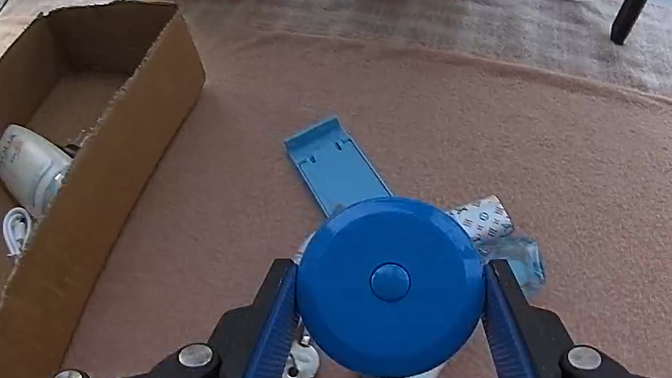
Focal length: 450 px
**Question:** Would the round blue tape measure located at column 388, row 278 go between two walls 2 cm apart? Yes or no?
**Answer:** no

